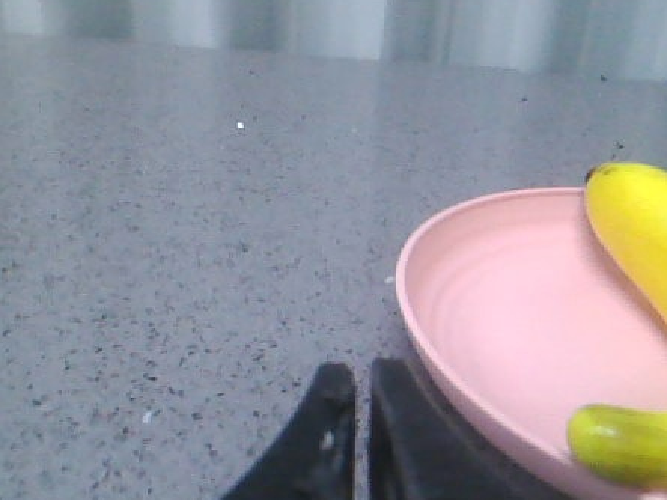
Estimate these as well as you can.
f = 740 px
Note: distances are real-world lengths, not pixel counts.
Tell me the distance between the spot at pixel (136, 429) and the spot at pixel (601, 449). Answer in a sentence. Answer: In the real scene, the spot at pixel (136, 429) and the spot at pixel (601, 449) are separated by 12.8 centimeters, point to point.
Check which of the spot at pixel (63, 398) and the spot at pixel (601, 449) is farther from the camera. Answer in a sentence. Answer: Between the spot at pixel (63, 398) and the spot at pixel (601, 449), the greater distance from the camera belongs to the spot at pixel (63, 398).
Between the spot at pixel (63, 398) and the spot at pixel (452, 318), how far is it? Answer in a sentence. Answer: The distance from the spot at pixel (452, 318) to the spot at pixel (63, 398) is 13.3 centimeters.
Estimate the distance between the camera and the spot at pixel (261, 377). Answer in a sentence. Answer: The camera sees the spot at pixel (261, 377) at a depth of 24.4 centimeters.
